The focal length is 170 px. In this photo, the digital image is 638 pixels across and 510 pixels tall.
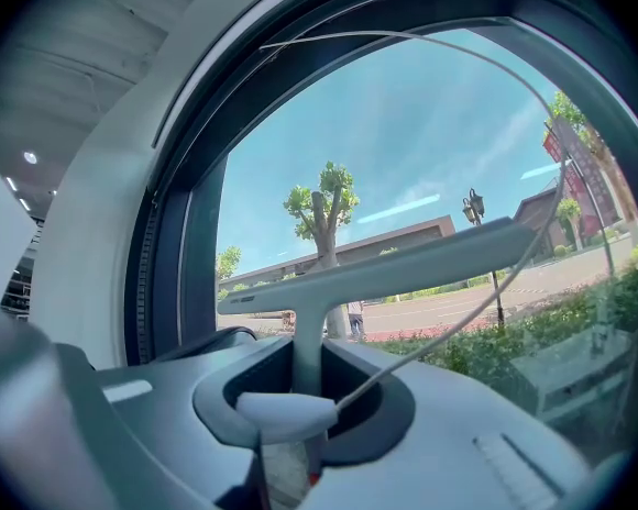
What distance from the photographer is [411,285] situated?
0.073 m

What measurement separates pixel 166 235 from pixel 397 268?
1.529ft

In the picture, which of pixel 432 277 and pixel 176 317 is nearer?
pixel 432 277

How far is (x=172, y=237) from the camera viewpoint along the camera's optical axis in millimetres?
318

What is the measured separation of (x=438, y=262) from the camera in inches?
2.68

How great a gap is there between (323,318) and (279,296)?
0.111ft

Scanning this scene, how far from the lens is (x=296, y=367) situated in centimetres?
9.0

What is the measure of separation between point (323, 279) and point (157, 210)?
0.468 meters

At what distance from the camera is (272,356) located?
7.5cm

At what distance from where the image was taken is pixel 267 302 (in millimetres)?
110

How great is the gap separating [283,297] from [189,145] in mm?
285

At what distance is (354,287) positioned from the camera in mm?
90

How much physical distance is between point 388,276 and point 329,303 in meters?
0.037

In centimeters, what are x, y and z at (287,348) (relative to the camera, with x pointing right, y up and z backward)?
(-1.8, -5.5, -8.8)

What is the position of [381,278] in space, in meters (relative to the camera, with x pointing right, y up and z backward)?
(0.032, -0.012, -0.083)

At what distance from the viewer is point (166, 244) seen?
30.4cm

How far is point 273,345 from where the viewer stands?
0.083 metres

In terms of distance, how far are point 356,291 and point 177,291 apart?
16.40 inches

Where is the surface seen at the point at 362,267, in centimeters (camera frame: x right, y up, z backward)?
(2.4, -0.7, -9.0)
